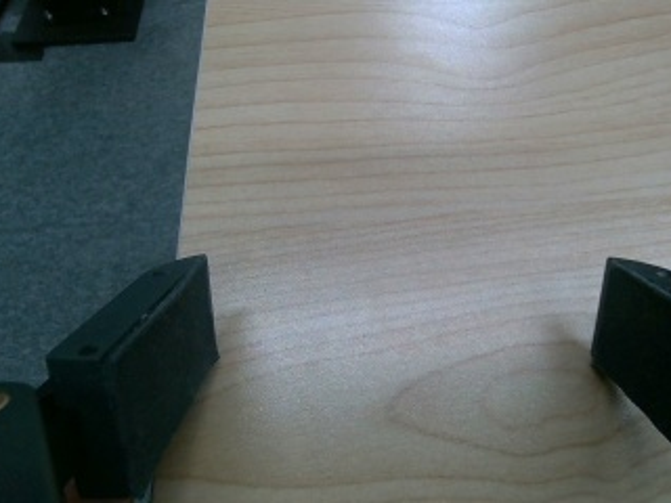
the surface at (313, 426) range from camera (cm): 9.3
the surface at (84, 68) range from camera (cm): 115.0
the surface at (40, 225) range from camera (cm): 92.5
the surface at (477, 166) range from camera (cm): 12.3
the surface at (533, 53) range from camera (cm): 14.3
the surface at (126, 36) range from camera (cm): 118.4
